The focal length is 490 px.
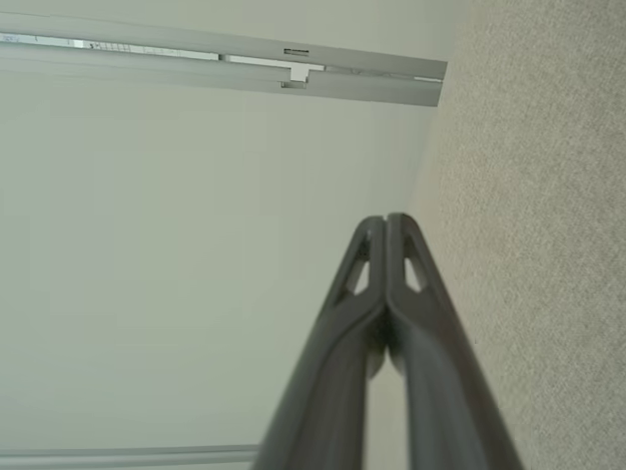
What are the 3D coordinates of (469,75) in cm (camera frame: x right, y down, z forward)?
(10.5, -10.6, 31.4)

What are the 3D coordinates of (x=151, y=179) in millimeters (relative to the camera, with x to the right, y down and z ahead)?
(-237, -83, 758)

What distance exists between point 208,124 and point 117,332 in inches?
18.00

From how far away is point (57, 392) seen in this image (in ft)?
3.428

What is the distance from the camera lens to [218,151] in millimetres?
735

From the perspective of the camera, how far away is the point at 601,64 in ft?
0.579

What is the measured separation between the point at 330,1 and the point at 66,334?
0.742m

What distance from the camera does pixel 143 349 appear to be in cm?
98.2

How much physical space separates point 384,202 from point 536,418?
60.2cm

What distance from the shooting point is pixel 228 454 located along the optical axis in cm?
122.6

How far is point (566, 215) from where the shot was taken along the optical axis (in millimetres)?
197

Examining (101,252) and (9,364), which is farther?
(9,364)

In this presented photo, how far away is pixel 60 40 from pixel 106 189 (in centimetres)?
22.3

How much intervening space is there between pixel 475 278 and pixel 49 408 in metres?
1.050

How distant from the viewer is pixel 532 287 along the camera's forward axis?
0.224m

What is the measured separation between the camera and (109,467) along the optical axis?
3.956 feet

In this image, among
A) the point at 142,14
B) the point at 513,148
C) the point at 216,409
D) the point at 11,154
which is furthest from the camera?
the point at 216,409

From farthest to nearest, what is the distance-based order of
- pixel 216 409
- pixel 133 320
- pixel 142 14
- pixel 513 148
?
pixel 216 409
pixel 133 320
pixel 142 14
pixel 513 148

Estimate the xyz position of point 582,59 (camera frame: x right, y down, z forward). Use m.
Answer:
(0.112, -0.072, 0.188)

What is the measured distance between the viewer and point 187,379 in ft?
3.439

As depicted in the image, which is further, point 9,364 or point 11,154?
point 9,364

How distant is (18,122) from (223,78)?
0.285m

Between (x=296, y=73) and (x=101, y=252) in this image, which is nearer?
(x=296, y=73)
